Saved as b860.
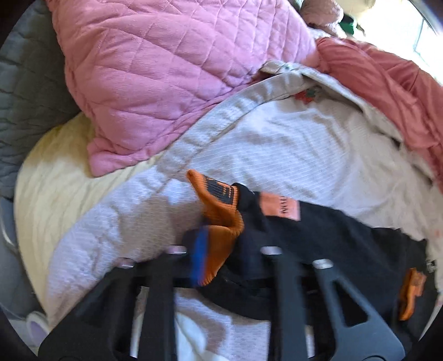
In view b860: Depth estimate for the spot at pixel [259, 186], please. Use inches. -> 6.8 inches
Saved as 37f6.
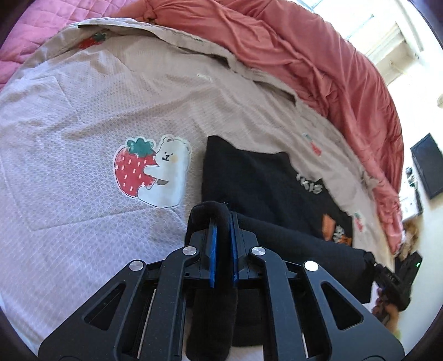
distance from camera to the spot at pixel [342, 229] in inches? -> 11.6 inches
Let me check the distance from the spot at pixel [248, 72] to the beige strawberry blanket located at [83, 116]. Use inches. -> 15.7 inches
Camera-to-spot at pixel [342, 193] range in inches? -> 15.7 inches
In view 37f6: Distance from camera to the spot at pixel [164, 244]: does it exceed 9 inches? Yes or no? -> no
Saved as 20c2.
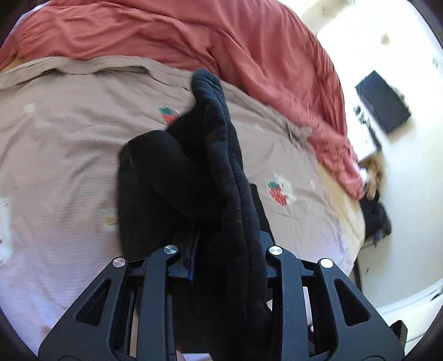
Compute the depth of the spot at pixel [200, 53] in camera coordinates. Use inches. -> 15.6 inches
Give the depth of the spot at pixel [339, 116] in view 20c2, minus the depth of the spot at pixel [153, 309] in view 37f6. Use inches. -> 27.2 inches
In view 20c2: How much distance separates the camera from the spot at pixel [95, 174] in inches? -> 7.5 inches
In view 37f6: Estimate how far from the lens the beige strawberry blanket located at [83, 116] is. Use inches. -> 5.7 inches
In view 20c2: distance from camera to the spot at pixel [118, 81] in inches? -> 10.9 inches
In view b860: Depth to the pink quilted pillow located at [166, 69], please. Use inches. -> 6.6 inches
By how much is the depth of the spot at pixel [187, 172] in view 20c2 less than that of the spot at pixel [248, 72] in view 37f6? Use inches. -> 11.5 inches
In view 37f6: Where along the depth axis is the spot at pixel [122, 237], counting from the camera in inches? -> 4.9 inches
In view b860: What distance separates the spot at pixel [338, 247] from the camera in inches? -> 5.5 inches
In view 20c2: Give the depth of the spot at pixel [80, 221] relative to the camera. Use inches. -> 6.0 inches
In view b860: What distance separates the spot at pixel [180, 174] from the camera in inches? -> 7.0 inches
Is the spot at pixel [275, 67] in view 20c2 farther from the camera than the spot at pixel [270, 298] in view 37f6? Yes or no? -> yes
